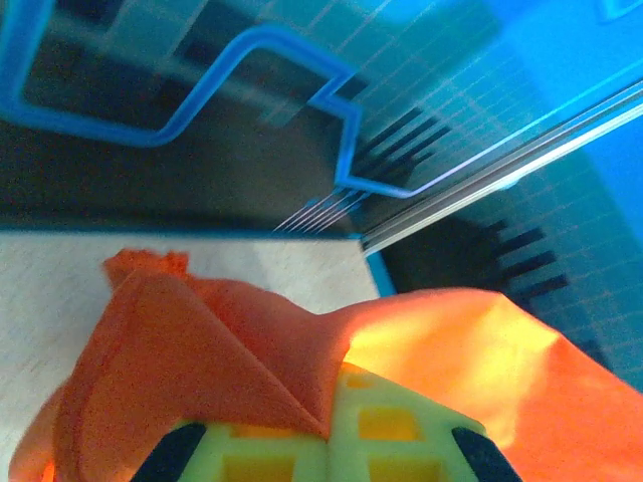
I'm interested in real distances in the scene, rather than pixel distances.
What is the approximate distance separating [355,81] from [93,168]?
244mm

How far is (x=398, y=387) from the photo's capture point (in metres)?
0.076

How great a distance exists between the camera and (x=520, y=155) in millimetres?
643

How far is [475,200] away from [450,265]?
0.433ft

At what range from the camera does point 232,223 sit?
1.820ft

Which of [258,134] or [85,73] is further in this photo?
[258,134]

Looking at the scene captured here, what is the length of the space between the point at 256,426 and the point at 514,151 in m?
0.688

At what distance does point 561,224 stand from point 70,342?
0.691 m

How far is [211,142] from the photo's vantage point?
364 mm

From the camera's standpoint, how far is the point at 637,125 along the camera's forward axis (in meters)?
0.569

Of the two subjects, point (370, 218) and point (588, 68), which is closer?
point (588, 68)

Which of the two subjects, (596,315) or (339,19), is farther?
(596,315)

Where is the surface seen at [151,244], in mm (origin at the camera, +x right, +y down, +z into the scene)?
(-201, 5, 459)

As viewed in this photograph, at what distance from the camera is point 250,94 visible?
32.5 cm

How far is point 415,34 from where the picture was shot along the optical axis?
1.065 feet

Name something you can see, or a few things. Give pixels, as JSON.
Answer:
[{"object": "cloth", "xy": [200, 362]}]

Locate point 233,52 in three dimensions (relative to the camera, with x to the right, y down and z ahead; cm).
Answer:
(-6.3, -13.4, 27.8)

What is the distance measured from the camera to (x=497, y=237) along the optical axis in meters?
0.697
